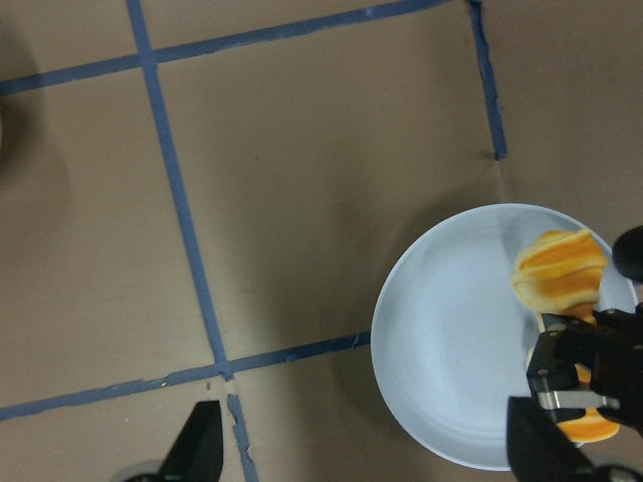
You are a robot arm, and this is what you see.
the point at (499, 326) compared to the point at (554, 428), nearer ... The point at (554, 428).
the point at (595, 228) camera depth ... 37.2 centimeters.
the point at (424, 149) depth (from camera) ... 36.0 centimeters.
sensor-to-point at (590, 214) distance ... 37.1 centimeters.
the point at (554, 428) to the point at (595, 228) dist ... 30.1 centimeters.
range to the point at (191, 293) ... 36.6 centimeters.
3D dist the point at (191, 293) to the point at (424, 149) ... 21.2 centimeters.
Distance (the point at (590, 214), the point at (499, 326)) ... 11.4 centimeters.
